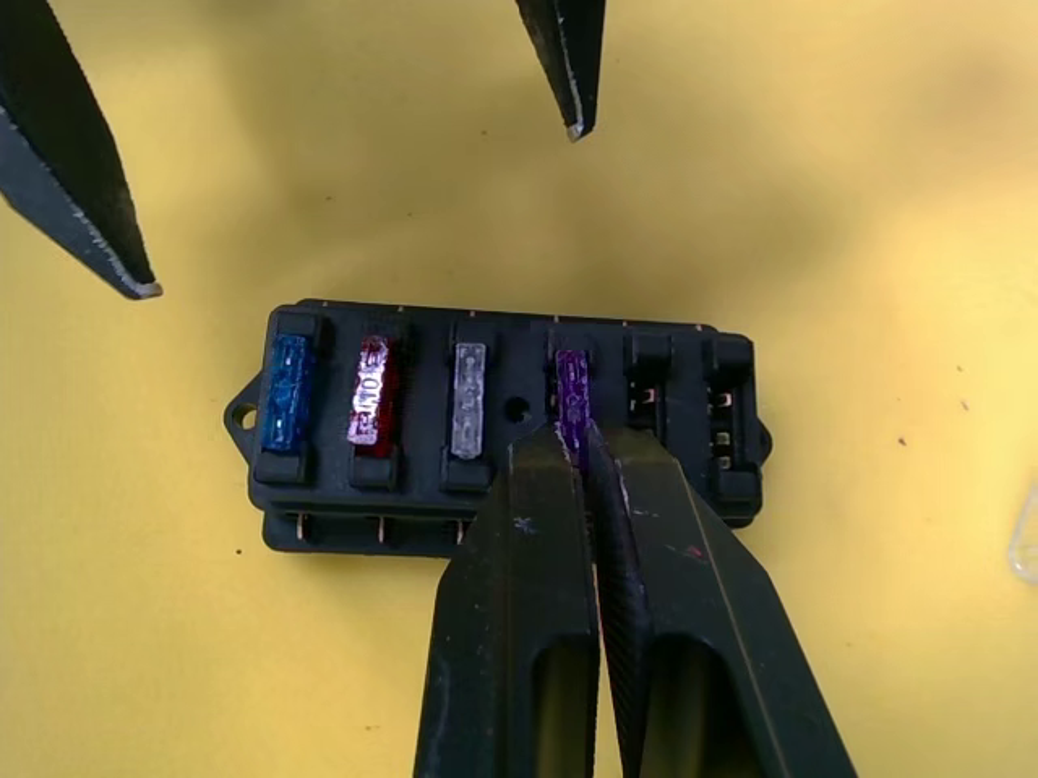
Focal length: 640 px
<question>Would moving the gripper leftward in the image take it from the blue fuse at [286, 414] toward the purple fuse at [571, 363]?</question>
<answer>No</answer>
<question>In an unmirrored copy of the camera image, which side of the purple fuse at [571, 363] would the blue fuse at [286, 414] appear on: left or right?</question>
<answer>Left</answer>
